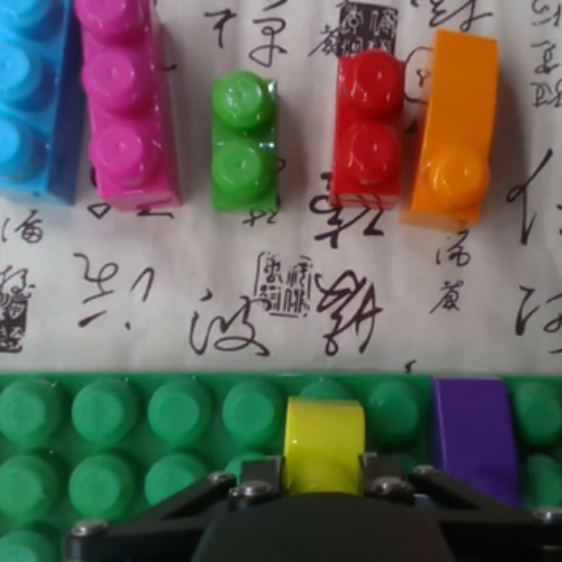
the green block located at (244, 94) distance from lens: 31.8 centimetres
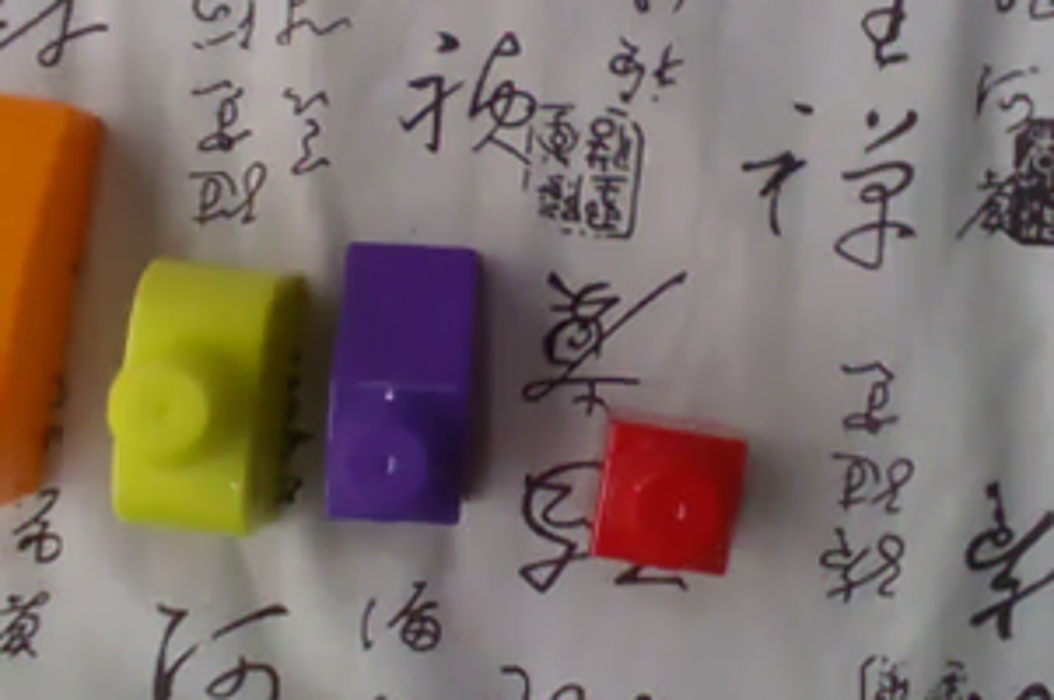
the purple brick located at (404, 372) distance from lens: 35.2 centimetres
